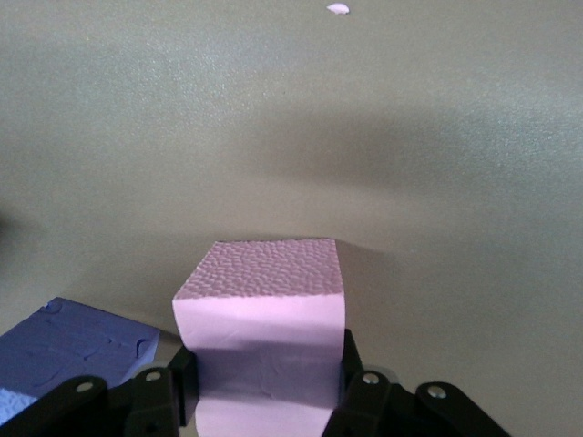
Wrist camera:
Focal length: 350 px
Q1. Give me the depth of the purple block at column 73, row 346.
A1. 16.6 centimetres

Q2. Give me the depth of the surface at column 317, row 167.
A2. 16.4 centimetres

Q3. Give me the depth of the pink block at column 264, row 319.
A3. 12.3 centimetres

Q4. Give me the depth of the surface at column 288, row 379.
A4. 13.0 centimetres

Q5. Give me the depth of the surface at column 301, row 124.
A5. 15.9 centimetres

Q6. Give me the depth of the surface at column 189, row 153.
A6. 16.5 centimetres

